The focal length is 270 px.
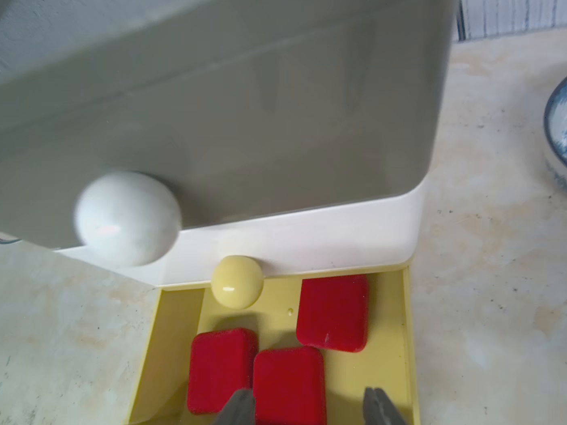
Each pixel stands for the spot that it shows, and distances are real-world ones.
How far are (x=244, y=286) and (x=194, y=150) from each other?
0.270ft

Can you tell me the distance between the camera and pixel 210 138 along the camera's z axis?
78 mm

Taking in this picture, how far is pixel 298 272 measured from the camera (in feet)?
0.569

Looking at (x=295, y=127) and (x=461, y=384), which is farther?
(x=461, y=384)

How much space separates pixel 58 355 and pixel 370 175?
1.317 feet

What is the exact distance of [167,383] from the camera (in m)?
0.228

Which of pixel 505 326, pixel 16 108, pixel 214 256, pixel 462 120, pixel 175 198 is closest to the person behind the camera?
pixel 16 108

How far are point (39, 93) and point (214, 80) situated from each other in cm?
4.3

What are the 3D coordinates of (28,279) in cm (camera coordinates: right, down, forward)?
(-34.3, 8.6, 39.9)

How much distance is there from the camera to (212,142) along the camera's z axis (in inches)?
3.13

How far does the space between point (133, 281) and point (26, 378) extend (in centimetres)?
15.7

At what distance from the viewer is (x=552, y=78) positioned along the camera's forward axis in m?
0.243

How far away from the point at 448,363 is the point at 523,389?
0.151 ft

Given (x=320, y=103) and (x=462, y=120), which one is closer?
(x=320, y=103)

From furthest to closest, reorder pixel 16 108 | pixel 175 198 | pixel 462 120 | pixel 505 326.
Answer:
pixel 462 120 → pixel 505 326 → pixel 175 198 → pixel 16 108

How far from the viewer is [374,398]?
0.076m

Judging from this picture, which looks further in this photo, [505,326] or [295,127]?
[505,326]

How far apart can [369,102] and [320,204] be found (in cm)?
4.3

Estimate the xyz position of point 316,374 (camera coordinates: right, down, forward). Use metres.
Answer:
(0.024, 0.112, 0.191)

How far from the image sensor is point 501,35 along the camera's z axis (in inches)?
11.29

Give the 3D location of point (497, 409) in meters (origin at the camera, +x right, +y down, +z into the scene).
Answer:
(0.143, 0.122, 0.159)

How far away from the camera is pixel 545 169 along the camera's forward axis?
211 millimetres

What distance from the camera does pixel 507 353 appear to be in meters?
0.169
